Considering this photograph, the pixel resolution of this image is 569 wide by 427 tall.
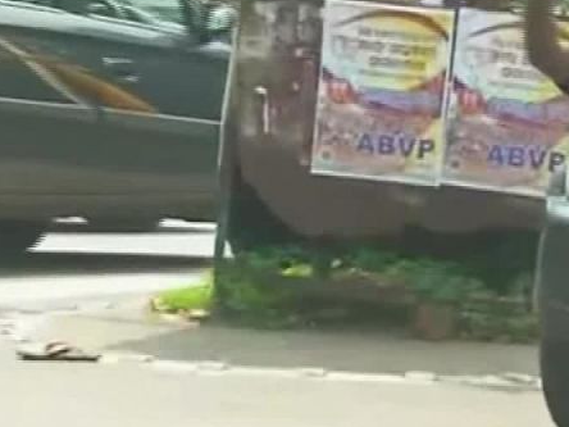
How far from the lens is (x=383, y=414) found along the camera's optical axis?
1135 centimetres

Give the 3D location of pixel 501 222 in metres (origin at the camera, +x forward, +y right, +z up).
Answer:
(13.00, 0.84, -0.03)

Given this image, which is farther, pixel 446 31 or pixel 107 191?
pixel 107 191

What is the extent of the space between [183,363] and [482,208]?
135 cm

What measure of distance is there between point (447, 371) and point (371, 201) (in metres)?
0.94

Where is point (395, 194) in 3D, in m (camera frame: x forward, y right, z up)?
(13.04, 0.43, 0.07)

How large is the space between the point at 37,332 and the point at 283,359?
1105 millimetres

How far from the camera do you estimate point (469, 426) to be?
1121 cm

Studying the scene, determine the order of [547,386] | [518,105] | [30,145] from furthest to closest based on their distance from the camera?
1. [30,145]
2. [518,105]
3. [547,386]

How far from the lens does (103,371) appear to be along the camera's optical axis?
12.2 meters

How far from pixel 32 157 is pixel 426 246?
2.93m

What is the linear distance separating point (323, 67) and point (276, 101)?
280 mm

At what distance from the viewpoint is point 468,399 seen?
11.8 meters

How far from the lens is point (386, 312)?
13557 millimetres

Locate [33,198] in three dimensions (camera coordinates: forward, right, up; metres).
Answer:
(15.78, -1.16, 0.07)

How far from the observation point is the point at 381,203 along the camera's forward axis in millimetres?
13087

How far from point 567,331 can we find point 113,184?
19.9 ft

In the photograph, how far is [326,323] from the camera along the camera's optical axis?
13.5 metres

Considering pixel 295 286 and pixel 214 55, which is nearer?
pixel 295 286

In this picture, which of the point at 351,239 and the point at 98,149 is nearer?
the point at 351,239

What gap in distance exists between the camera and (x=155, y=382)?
39.3 feet

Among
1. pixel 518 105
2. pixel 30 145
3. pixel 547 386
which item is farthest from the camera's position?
pixel 30 145

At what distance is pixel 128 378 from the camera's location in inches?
474
